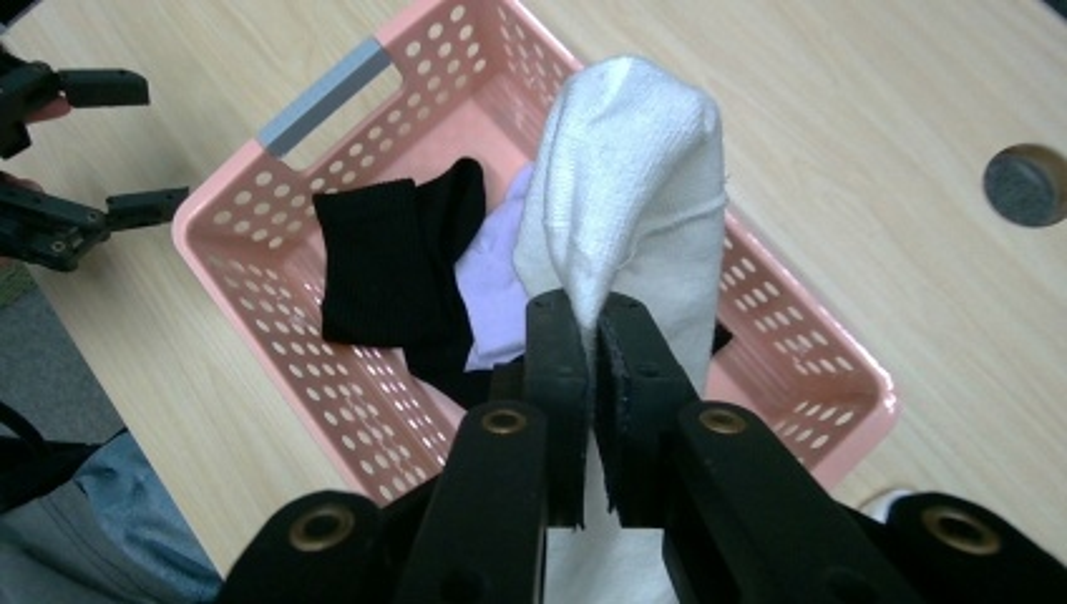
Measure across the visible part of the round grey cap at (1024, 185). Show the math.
Physical size ≈ 4.7 cm
Opposite edges: (1024, 144), (1024, 225)
Size in pixels = 225 - 144 = 81 px
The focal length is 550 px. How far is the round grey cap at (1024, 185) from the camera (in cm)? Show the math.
Depth = focal length × physical size / size in pixels = 550 × 4.7 / 81 = 31.9 cm
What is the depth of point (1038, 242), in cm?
30.1
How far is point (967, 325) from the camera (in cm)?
29.9
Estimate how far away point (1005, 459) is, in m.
0.289
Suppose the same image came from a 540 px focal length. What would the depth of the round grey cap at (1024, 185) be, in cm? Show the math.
Depth = focal length × physical size / size in pixels = 540 × 4.7 / 81 = 31.3 cm
